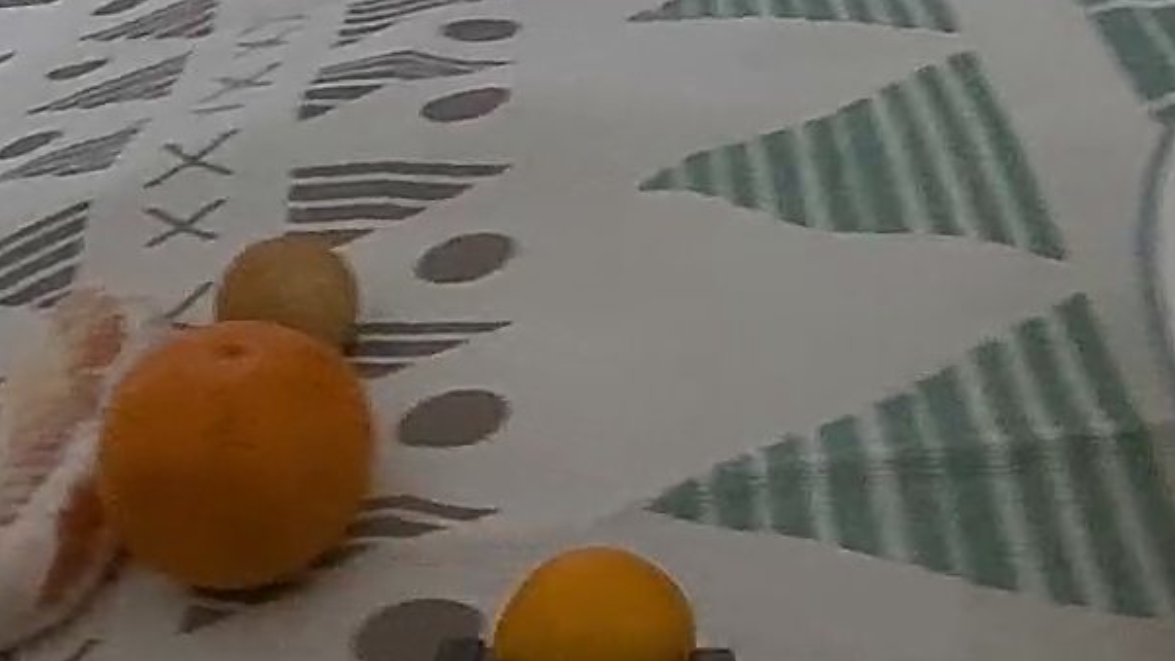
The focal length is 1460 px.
> To slip past the small orange fruit at [238, 444] without contact, should the gripper travel along the right or left part of the frame? Format: JSON
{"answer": "right"}
> Was the camera aimed too far right to have the small orange fruit at [238, 444] centred? Format: JSON
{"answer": "yes"}
